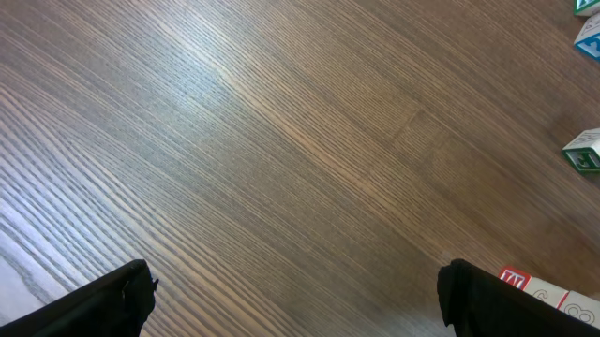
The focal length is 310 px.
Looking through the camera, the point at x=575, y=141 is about 0.28 m away.
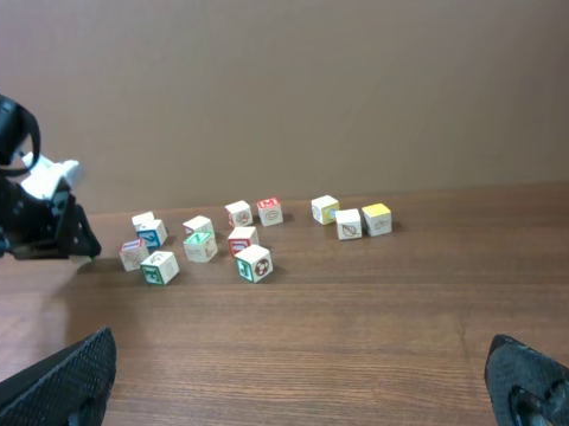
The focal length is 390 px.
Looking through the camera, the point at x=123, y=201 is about 0.71 m away.
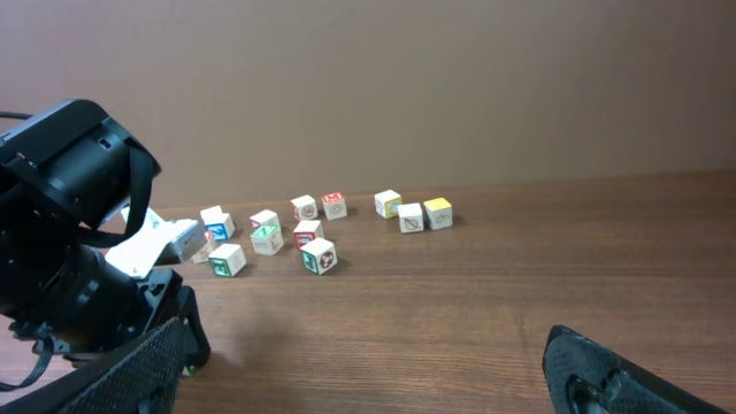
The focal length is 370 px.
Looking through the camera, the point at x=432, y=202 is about 0.51 m away.
